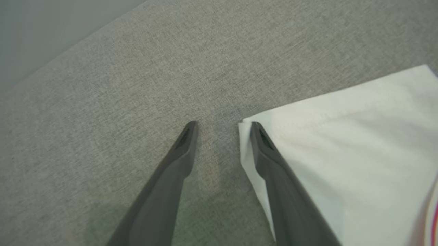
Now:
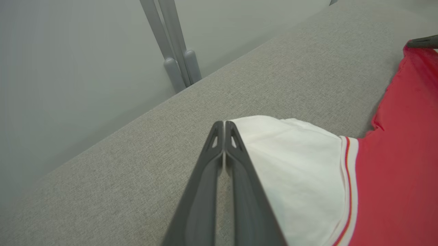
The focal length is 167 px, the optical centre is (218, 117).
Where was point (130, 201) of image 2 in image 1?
[67, 201]
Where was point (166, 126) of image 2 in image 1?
[134, 56]
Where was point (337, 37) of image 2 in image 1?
out of view
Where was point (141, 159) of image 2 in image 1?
[84, 119]
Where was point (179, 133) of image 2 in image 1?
[160, 72]
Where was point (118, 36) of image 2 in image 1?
out of view
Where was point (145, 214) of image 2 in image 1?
[92, 229]
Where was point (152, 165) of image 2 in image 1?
[104, 135]
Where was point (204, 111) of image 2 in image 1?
[213, 28]
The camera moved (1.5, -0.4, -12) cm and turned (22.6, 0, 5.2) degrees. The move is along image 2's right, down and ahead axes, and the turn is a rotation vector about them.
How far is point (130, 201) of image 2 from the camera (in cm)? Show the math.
In image 1: (67, 201)
Lens distortion: too large to triangulate
Depth ≈ 18.8 cm
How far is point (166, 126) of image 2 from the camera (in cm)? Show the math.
In image 1: (134, 56)
Lens distortion: small
Corrected for the turn = (134, 56) rotated by (-22.6, 0, -5.2) degrees = (136, 132)
Disparity in x = 136 - 166 = -30 px
Pixels from centre = 136 - 218 = -82 px
Depth = (focal length * move right - pixels from centre * move ahead) / disparity = (167 * 1.5 - (-82) * (-12)) / (-30) = (250.5 - 984) / (-30) = -733.5 / (-30) = 24.4 cm
